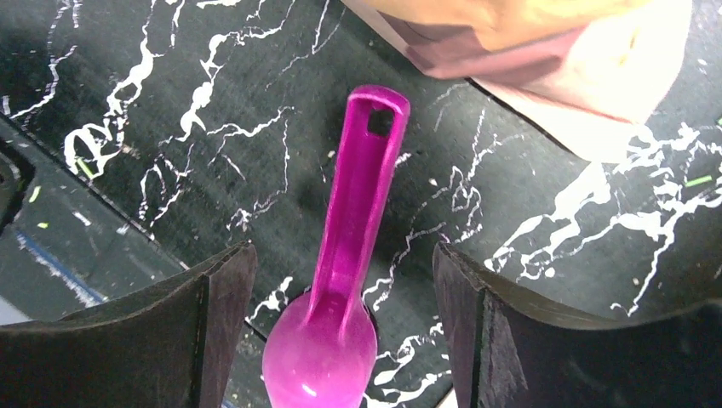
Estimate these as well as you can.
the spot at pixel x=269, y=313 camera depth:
0.217 m
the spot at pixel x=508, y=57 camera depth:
0.112 m
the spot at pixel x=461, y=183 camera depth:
0.172 m
